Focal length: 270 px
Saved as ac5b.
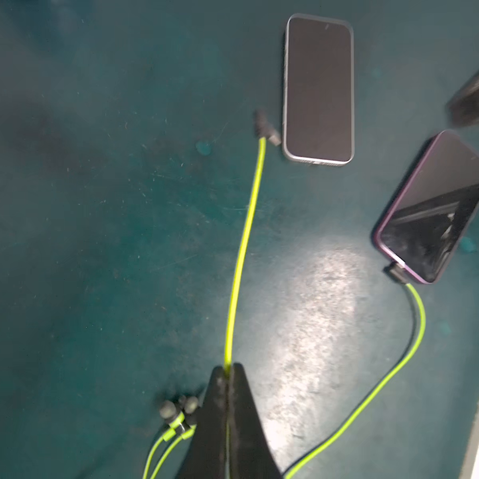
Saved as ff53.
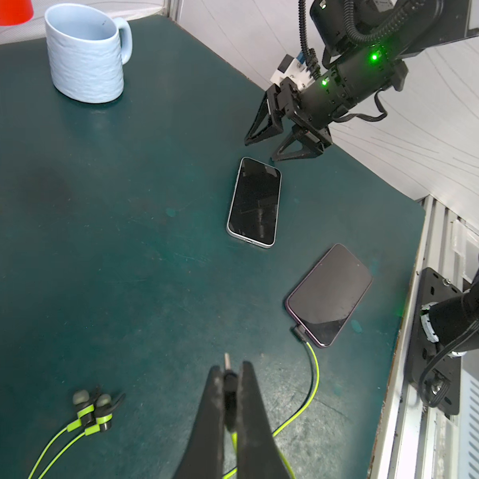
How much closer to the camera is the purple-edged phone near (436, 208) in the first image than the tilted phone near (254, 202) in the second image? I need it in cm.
13.5 centimeters
